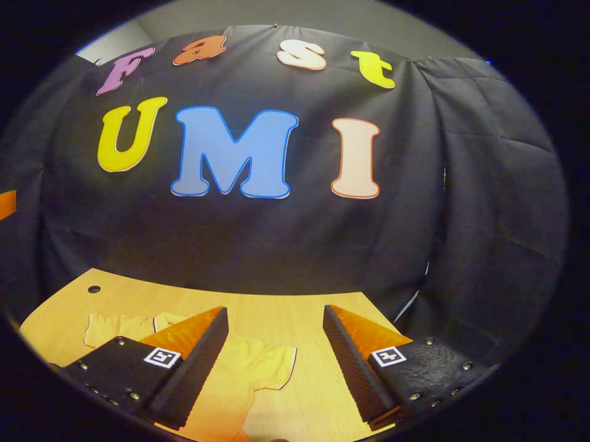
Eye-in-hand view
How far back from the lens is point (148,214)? about 37.5 cm
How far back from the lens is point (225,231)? about 42.0 cm
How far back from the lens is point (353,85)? about 33.3 cm
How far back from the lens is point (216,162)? about 38.1 cm
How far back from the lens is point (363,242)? about 47.7 cm
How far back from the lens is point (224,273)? about 44.3 cm
